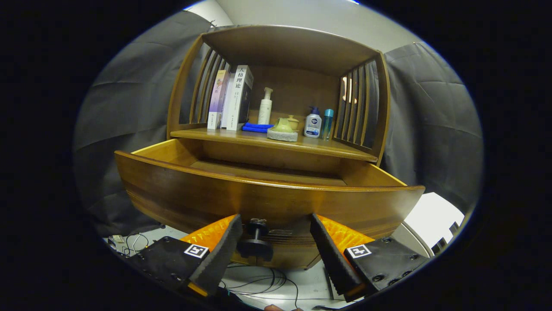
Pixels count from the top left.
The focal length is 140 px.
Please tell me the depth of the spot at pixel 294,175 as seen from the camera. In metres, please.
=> 0.418 metres.
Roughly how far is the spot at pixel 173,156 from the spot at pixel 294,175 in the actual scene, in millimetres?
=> Around 341 millimetres, point to point.
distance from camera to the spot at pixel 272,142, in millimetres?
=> It's about 286 millimetres away.
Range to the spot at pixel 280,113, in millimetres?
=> It's 586 millimetres away.
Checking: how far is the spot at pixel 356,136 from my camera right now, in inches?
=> Estimated at 16.9 inches.
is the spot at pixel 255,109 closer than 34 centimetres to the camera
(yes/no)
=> no
